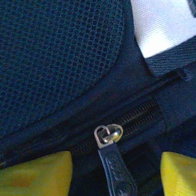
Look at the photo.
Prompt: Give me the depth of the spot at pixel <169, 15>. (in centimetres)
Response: The spot at pixel <169, 15> sits about 9.4 centimetres away.

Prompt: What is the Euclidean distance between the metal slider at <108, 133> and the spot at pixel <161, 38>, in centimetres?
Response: Estimated: 5.7 centimetres.

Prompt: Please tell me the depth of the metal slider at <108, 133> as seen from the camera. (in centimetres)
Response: About 9.7 centimetres from the camera.

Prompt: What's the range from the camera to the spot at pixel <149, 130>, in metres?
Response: The camera is 0.102 metres from the spot at pixel <149, 130>.

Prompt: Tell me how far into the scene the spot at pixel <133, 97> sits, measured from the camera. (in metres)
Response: It's about 0.101 metres away.

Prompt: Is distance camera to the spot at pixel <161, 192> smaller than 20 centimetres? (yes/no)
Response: Yes

